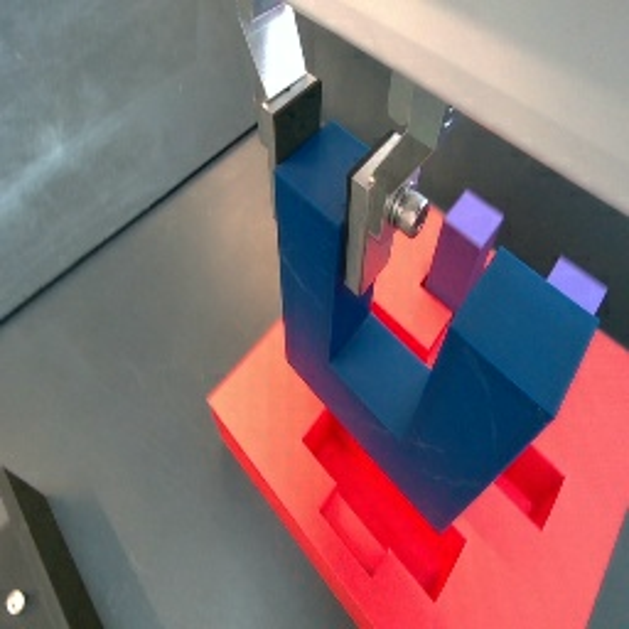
Input: If I'm looking through this camera, how far away is pixel 497,337 (m)?
Output: ~0.105 m
Input: Please verify whether the lens is less than 0.34 m from pixel 200,158. True or false?
Output: False
Input: distance camera pixel 163,101
In m, please.
Output: ~0.432 m
Input: Checking: how far is pixel 364,207 from my camera right now (m)?
Output: ~0.115 m
Input: Depth estimate for pixel 180,441, please. In m, please.
Output: ~0.309 m
Input: What's the camera-distance offset of pixel 79,40 beyond pixel 323,605 (m)?
Output: ~0.136 m
Input: What distance separates pixel 364,207 from pixel 163,101 (m)?
Output: ~0.397 m
Input: How far from pixel 200,158 is pixel 497,337 (m)?
Output: ~0.415 m
